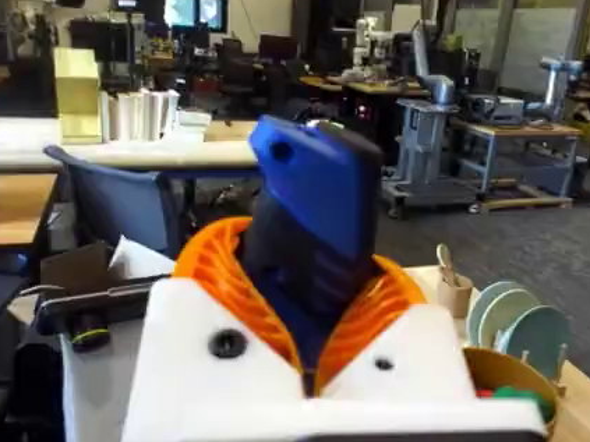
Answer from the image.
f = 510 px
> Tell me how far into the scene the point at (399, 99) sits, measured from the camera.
6.6 feet
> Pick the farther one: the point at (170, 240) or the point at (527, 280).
the point at (527, 280)
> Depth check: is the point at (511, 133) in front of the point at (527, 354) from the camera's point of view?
no
